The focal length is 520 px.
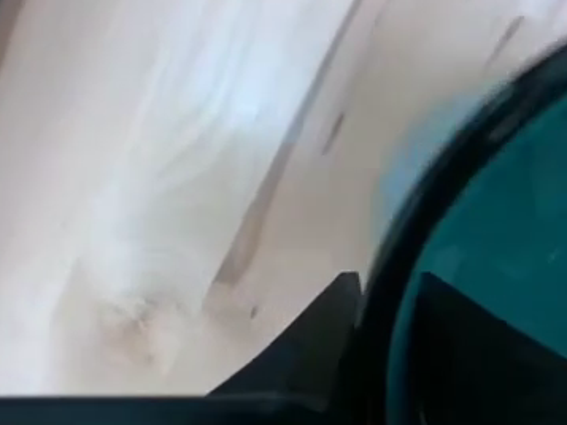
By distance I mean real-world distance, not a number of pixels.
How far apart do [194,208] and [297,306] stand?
0.046 metres

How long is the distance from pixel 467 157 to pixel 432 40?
0.087 meters

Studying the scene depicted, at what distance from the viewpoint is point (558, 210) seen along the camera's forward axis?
0.131 meters

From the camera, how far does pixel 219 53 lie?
156mm

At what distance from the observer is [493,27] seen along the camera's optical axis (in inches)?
5.71

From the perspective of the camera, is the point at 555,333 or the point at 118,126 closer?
the point at 555,333

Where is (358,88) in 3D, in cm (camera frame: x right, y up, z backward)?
(2.3, 3.8, -15.3)

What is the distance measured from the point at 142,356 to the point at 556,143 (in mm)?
146

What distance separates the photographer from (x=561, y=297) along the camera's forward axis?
13.7 cm

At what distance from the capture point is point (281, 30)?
6.01 inches

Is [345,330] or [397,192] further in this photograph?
[397,192]

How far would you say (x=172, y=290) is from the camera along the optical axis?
0.572 feet

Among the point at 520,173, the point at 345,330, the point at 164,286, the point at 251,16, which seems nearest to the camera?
the point at 345,330

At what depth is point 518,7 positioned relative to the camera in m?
0.143

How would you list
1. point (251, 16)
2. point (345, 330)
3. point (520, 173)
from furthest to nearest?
point (251, 16), point (520, 173), point (345, 330)

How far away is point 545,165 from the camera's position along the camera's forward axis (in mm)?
127

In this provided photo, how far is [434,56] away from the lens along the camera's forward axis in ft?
0.488

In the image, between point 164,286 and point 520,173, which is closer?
point 520,173

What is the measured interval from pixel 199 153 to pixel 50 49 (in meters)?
0.054

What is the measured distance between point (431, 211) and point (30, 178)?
14.0cm

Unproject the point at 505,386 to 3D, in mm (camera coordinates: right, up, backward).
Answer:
(26, -21, -59)

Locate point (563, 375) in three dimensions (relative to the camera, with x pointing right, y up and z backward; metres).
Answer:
(0.034, -0.020, -0.060)

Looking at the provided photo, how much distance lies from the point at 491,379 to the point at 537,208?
8.5cm
